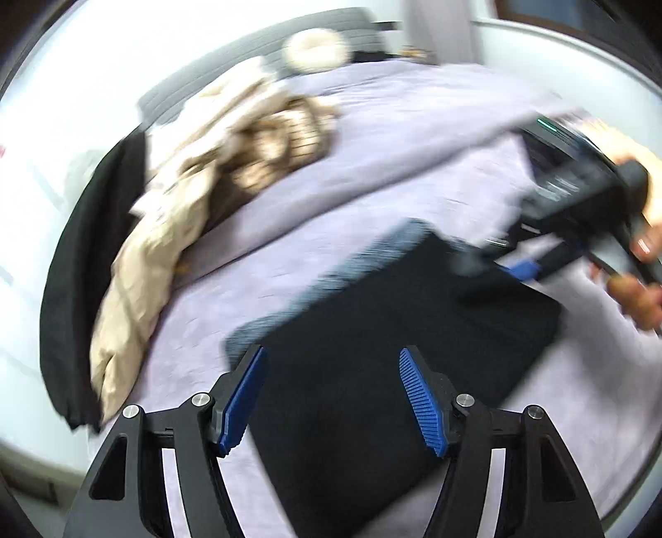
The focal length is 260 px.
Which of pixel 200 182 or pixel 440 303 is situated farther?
pixel 200 182

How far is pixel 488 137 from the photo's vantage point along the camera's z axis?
1.241 feet

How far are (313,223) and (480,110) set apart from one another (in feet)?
1.662

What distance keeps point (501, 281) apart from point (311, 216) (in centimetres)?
28.3

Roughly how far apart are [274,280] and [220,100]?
15.28 inches

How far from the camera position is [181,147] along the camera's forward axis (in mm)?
349

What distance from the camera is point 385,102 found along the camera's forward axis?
0.607 m

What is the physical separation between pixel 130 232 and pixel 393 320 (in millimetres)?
426

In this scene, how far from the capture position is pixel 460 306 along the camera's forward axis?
19.5 cm

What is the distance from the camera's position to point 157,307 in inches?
13.24

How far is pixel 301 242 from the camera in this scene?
1.188ft

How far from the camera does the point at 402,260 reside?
23.0 cm

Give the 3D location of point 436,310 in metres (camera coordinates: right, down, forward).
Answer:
(0.086, 0.024, 0.199)

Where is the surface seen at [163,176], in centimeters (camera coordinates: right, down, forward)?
(-27.6, -17.1, 32.6)

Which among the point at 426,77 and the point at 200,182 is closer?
the point at 200,182

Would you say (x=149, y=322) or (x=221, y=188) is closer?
(x=149, y=322)

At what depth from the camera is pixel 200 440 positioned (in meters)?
0.053

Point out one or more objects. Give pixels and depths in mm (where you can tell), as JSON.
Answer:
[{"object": "lilac bedspread", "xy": [414, 137]}, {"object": "black pants", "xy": [393, 344], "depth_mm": 193}, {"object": "round cushion", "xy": [315, 52]}]
